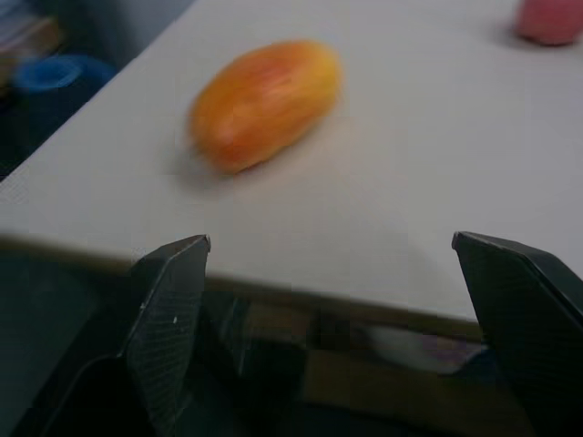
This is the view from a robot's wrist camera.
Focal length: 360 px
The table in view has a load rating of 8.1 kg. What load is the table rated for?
8.1 kg
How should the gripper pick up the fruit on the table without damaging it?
Close the fingers gently around its narrower sides and avoid squeezing hard, in case it is soft and bruises.
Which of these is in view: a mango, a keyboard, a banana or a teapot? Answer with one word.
Mango
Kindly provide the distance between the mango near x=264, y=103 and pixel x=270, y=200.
They're about 5 cm apart.
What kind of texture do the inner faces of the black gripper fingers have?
The black gripper fingers have a finely ridged or dotted texture on their inner faces.
